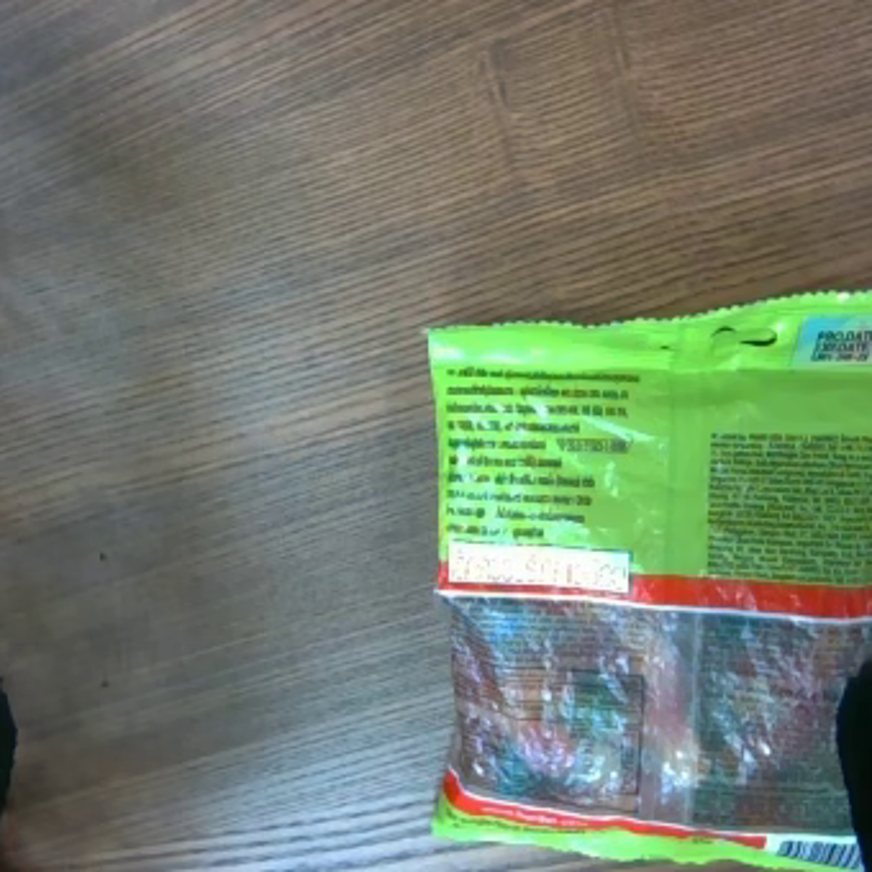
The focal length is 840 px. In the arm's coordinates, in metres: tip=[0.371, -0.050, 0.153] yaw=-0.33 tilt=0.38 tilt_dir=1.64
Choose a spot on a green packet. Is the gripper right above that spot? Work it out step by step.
Green packet: pixel (693, 457)
Where the gripper would land: (502, 487)
Gap right in the image ≈ 0.051 m
Gap up in the image ≈ 0.010 m
Image right, in the arm's axes = (cos(yaw), sin(yaw)) = (cos(-0.33), sin(-0.33)) = (0.946, -0.324)
Image up, in the arm's axes = (-sin(yaw), cos(yaw)) = (0.324, 0.946)
Move = gap right · image right + gap up · image up = 0.051 · (0.946, -0.324) + 0.010 · (0.324, 0.946) = (0.051, -0.007) m
Goal = tip + move = (0.371, -0.050) + (0.051, -0.007) = (0.422, -0.057) m
Distance to move = √(0.051² + (-0.007)²) = 0.051 m
Lined up (within 0.02 m)? 0.051 ≥ 0.02, so no
